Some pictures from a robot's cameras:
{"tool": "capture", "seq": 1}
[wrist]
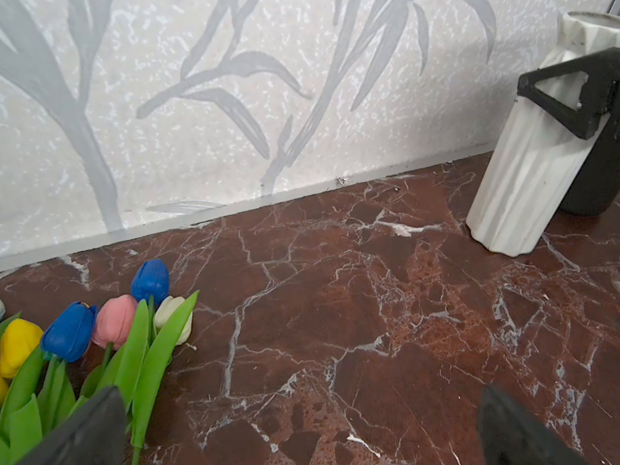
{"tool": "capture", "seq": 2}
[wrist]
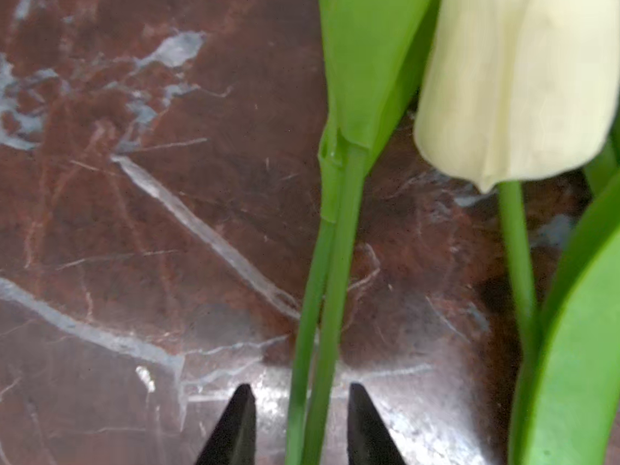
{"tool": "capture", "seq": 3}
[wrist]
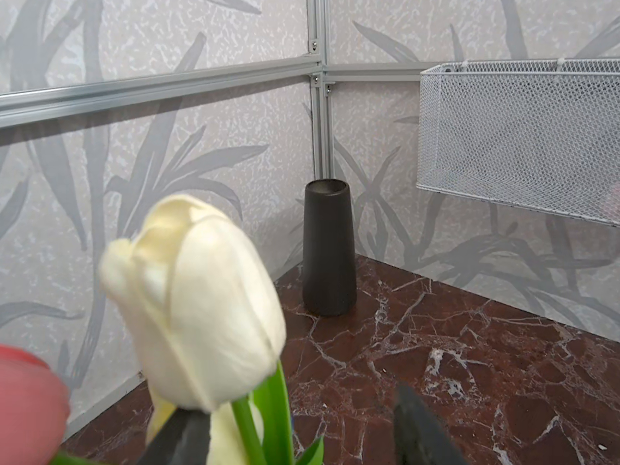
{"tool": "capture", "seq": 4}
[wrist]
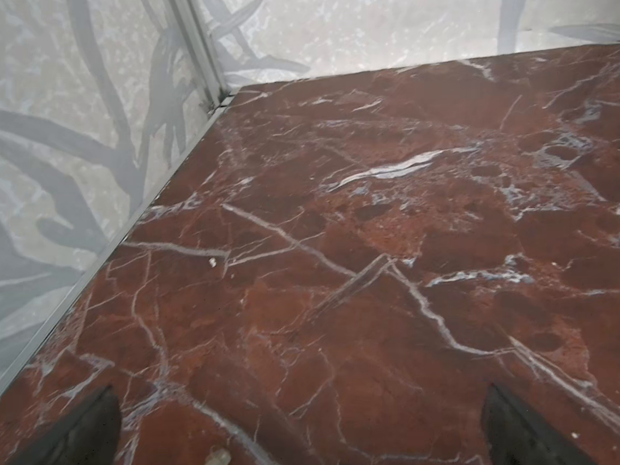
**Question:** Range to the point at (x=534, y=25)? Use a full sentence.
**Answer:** Looking through the camera, the point at (x=534, y=25) is about 40.1 centimeters away.

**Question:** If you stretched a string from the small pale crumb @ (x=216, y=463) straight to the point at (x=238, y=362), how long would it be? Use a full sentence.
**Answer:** In the real scene, the small pale crumb @ (x=216, y=463) and the point at (x=238, y=362) are separated by 4.5 centimeters, point to point.

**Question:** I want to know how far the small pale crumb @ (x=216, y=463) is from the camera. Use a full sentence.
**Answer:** Measured from the camera, the small pale crumb @ (x=216, y=463) is 17.9 centimeters away.

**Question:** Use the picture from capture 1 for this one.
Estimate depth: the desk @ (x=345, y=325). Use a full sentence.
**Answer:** The scene depth at the desk @ (x=345, y=325) is 37.9 centimeters.

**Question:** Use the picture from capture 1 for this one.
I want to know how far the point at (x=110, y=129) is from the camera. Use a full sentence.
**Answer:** The scene depth at the point at (x=110, y=129) is 39.4 centimeters.

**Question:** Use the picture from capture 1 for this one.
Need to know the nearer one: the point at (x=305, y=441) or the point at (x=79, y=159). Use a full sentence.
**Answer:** Of the point at (x=305, y=441) and the point at (x=79, y=159), the camera is closer to the point at (x=305, y=441).

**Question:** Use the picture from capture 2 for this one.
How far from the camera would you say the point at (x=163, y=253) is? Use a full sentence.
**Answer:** The range from the camera to the point at (x=163, y=253) is 10.5 centimeters.

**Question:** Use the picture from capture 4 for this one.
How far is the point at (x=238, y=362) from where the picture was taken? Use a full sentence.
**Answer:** The range from the camera to the point at (x=238, y=362) is 21.1 centimeters.

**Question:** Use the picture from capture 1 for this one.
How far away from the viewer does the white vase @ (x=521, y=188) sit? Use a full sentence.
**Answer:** The depth of the white vase @ (x=521, y=188) is 40.1 centimeters.

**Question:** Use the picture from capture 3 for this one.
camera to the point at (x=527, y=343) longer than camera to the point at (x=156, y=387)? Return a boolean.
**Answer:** True

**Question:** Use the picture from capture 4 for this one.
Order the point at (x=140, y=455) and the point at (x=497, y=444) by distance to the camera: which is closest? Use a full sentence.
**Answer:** In the comparison between the point at (x=140, y=455) and the point at (x=497, y=444), the closer to the camera is the point at (x=497, y=444).

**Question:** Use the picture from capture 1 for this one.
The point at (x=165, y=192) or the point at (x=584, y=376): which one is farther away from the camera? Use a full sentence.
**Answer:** From the camera's viewpoint, the farther of the point at (x=165, y=192) and the point at (x=584, y=376) is the point at (x=165, y=192).

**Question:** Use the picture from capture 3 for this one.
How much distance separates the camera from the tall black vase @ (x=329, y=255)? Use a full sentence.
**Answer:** The distance from the camera to the tall black vase @ (x=329, y=255) is 60.6 centimeters.

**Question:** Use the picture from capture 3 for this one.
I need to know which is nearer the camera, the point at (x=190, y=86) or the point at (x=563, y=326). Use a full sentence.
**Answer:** For the point at (x=190, y=86) versus the point at (x=563, y=326), closer to the camera is the point at (x=190, y=86).

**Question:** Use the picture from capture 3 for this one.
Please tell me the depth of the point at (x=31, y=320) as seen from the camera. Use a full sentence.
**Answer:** The distance between the camera and the point at (x=31, y=320) comes out to 45.9 centimeters.

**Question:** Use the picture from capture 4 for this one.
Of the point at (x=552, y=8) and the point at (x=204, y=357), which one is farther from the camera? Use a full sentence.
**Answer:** Between the point at (x=204, y=357) and the point at (x=552, y=8), the more distant from the lens is the point at (x=552, y=8).

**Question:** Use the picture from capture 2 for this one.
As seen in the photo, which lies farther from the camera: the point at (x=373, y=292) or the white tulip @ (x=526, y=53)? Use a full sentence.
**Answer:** Out of the point at (x=373, y=292) and the white tulip @ (x=526, y=53), the one further from the camera is the point at (x=373, y=292).

